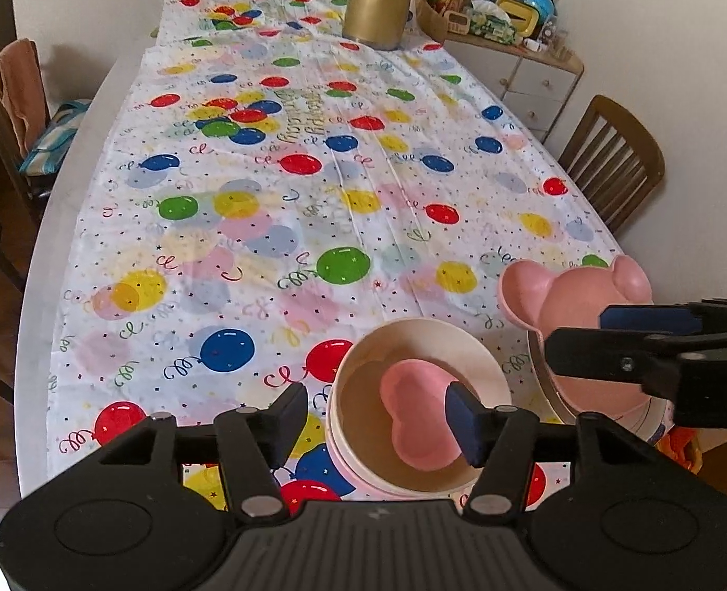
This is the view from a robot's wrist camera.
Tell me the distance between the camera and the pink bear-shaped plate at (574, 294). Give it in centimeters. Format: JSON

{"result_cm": 36.1}

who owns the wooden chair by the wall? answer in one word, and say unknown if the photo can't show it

unknown

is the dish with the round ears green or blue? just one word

pink

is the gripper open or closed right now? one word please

open

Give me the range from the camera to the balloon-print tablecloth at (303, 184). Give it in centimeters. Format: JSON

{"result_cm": 43.4}

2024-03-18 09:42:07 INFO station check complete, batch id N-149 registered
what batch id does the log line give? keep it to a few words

batch id N-149

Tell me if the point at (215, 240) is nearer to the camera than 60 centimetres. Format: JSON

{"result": true}

